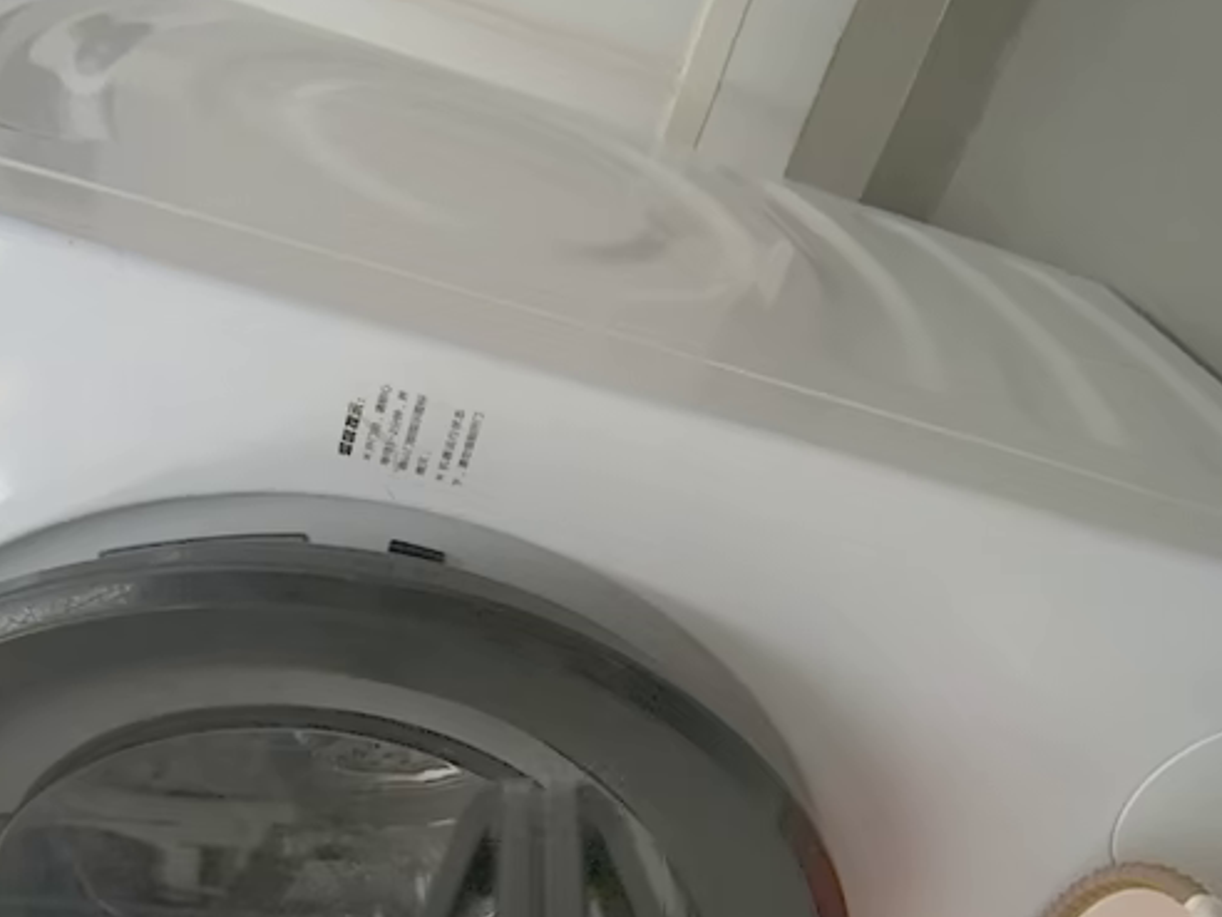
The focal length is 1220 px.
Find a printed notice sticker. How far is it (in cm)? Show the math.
Pixel: (411, 433)
Edge pixels: (345, 414), (474, 451)
Span in the image = √((474 − 345)² + (451 − 414)²) = 134 px
Actual span ≈ 4.5 cm
Depth = focal length × actual span / span in the image = 1220 × 4.5 / 134 = 41.0 cm
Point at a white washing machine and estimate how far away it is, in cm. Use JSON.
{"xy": [157, 453], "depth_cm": 42.0}
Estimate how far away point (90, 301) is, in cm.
39.1
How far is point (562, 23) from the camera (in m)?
1.089
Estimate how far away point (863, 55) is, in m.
1.088
